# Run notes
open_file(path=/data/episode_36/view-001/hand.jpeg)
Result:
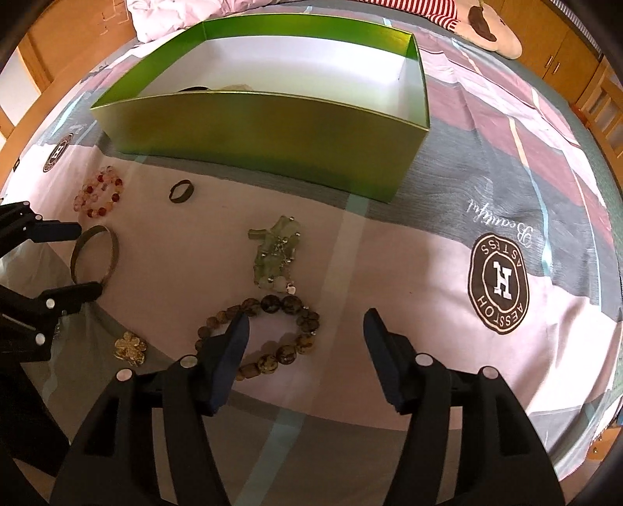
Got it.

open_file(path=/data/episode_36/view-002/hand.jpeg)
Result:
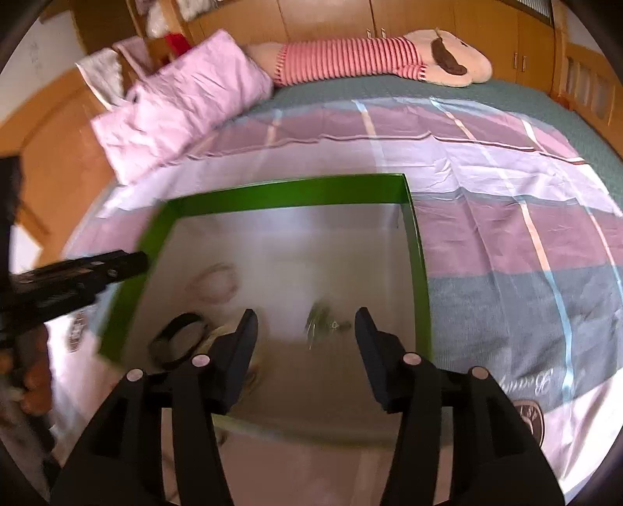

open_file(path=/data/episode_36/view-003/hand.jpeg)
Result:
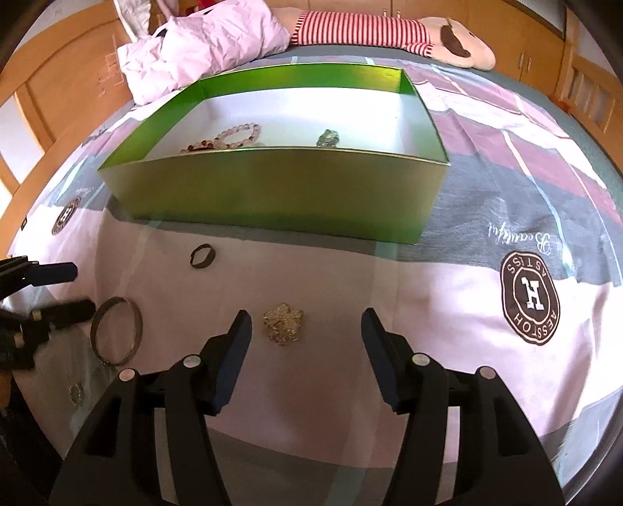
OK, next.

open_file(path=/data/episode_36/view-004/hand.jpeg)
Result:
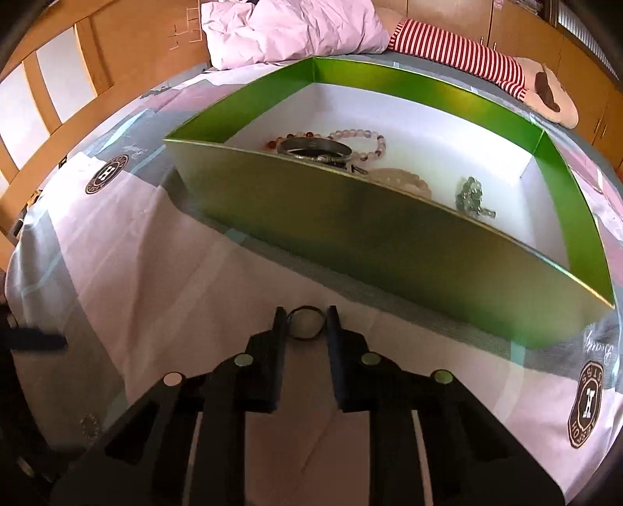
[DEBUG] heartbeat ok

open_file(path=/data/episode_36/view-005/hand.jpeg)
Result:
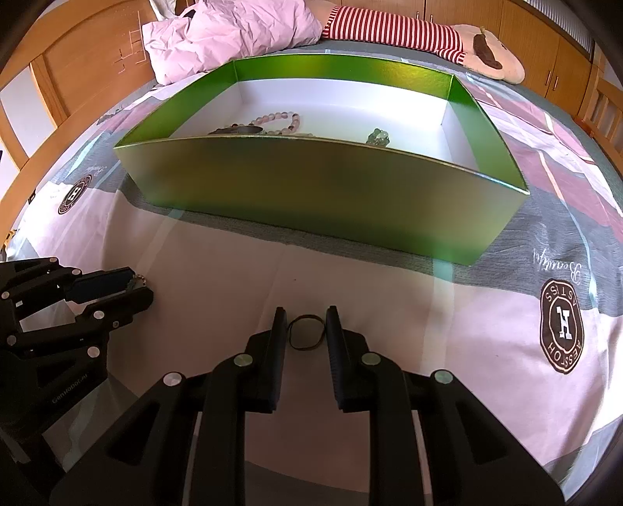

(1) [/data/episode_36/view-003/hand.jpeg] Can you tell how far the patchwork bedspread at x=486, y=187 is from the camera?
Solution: Approximately 182 mm.
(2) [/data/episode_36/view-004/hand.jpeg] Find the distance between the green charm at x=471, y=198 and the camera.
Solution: About 159 mm from the camera.
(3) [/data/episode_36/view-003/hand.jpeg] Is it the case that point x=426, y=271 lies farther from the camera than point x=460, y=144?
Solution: No.
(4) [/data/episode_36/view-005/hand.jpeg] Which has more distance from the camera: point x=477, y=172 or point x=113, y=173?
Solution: That's point x=113, y=173.
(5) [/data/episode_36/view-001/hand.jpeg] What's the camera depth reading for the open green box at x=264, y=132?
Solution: Maybe 130 mm.
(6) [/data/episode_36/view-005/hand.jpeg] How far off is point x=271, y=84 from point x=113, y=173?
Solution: 249 mm
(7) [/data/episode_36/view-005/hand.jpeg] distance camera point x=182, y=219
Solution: I'd estimate 176 mm.
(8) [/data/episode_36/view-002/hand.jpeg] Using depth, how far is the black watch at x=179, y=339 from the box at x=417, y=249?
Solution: roughly 244 mm
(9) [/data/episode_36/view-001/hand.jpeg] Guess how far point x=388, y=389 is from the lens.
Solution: Estimated at 75 mm.
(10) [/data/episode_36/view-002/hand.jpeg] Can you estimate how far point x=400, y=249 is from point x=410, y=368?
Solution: I get 178 mm.
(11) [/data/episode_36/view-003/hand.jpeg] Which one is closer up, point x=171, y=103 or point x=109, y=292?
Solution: The closer one is point x=109, y=292.
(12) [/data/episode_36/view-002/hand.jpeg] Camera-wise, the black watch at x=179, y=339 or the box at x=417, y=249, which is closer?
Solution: Looks like the box.
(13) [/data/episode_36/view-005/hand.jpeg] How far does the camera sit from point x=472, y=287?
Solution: Looks like 128 mm.
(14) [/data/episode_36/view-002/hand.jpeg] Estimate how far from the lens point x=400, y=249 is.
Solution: It's roughly 230 mm from the lens.
